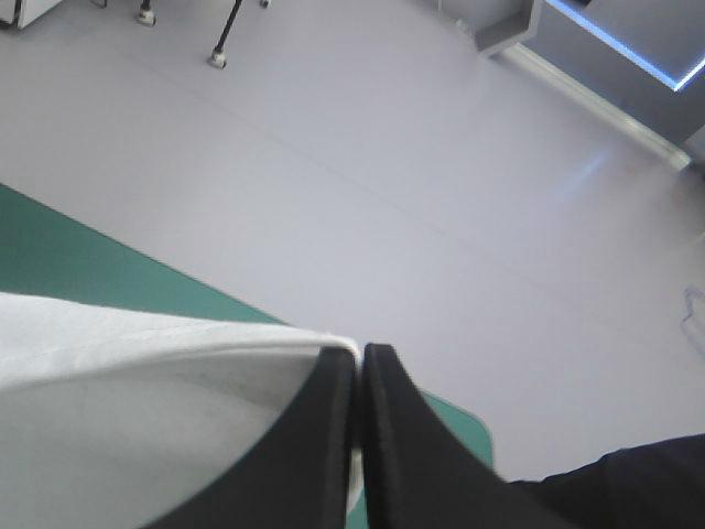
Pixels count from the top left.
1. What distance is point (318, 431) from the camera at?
about 0.08m
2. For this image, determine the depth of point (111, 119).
about 1.71m
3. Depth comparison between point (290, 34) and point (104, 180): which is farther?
point (290, 34)
